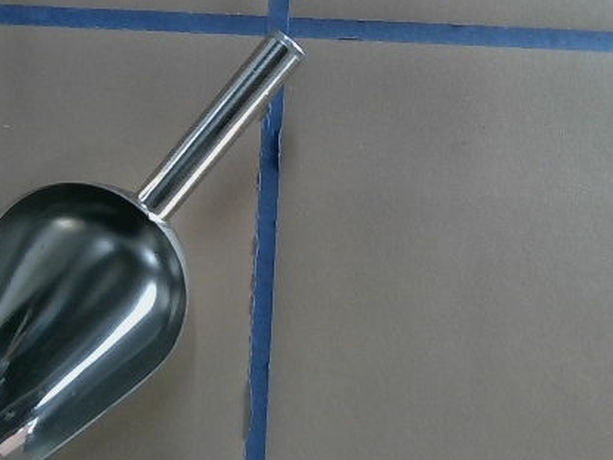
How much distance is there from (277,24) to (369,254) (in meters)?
0.127

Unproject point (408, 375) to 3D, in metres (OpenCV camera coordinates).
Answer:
(0.052, 0.074, 0.352)

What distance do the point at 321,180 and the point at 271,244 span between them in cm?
4.1

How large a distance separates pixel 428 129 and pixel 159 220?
14.6 cm

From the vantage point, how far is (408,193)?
1.156 feet

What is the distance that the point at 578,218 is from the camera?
14.13 inches

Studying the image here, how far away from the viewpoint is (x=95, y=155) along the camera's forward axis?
0.341 meters

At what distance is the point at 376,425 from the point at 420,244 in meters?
0.095

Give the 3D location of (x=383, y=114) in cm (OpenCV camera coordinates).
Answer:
(3.9, -5.9, 35.2)

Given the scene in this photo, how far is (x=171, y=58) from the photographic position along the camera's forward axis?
344 millimetres

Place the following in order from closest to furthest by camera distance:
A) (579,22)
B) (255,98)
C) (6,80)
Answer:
1. (255,98)
2. (6,80)
3. (579,22)

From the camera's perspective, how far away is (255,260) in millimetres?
347

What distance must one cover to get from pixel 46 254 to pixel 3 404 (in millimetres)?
75

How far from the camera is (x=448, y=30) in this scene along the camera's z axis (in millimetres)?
354

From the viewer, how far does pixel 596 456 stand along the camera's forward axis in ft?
1.179

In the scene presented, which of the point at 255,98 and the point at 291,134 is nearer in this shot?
the point at 255,98

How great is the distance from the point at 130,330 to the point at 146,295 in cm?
1.8

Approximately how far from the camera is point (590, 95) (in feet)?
1.179

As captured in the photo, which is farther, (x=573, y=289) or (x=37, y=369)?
(x=573, y=289)

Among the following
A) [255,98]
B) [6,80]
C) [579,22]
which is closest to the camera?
[255,98]

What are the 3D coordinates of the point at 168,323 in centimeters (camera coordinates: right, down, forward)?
(-6.4, 4.4, 31.4)

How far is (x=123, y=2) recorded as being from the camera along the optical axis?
34.2 cm
